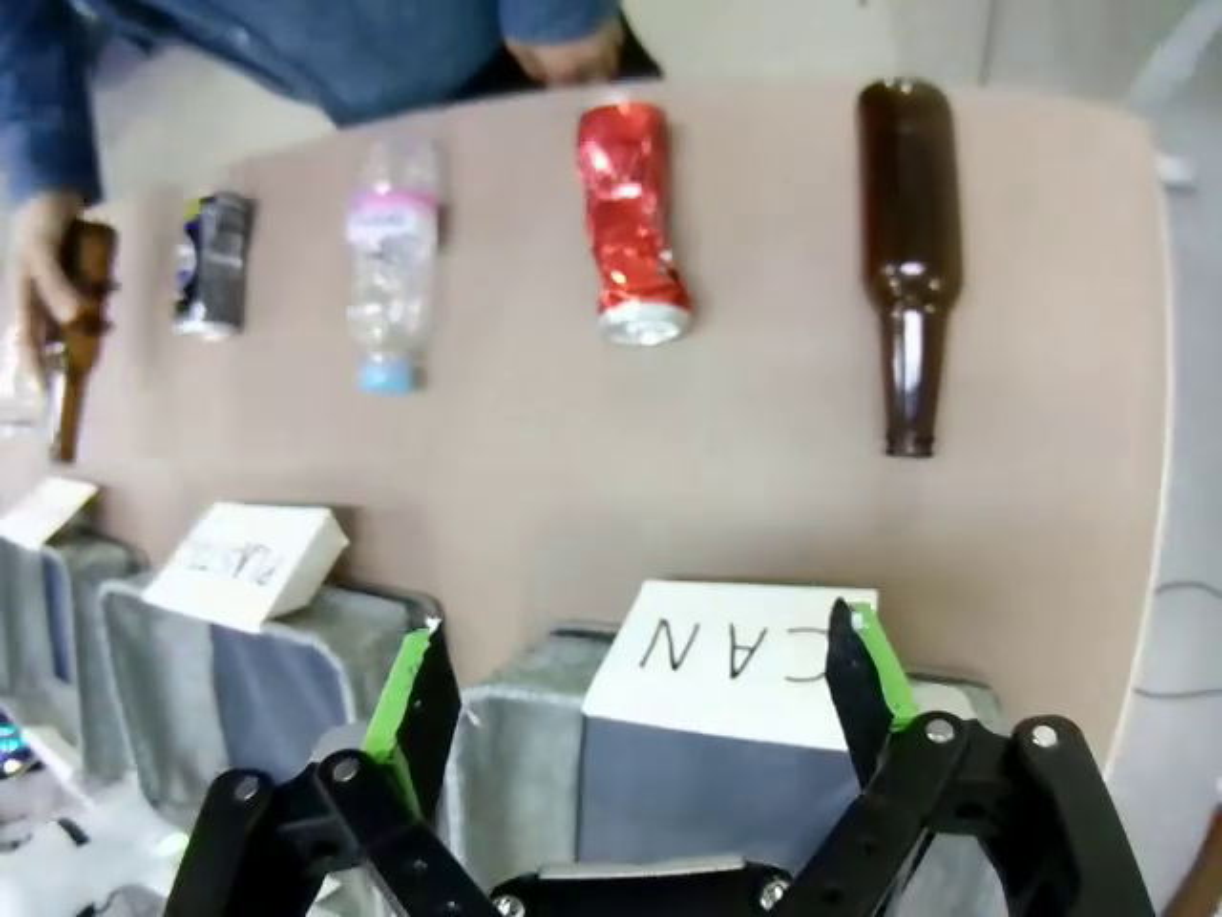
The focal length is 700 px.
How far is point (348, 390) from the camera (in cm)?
46.3
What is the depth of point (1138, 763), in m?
1.03
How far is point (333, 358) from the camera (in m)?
0.47
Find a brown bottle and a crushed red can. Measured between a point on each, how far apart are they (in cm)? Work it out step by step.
Brown bottle: pixel (905, 125), depth ≈ 29.6 cm
Crushed red can: pixel (621, 138), depth ≈ 34.4 cm
Difference across the image ≈ 14.2 cm
Depth difference = 34.4 - 29.6 = 4.8 cm
Straight-line distance = sqrt(difference across the image^2 + depth difference^2) = sqrt(14.2^2 + 4.8^2) = 15.0 cm
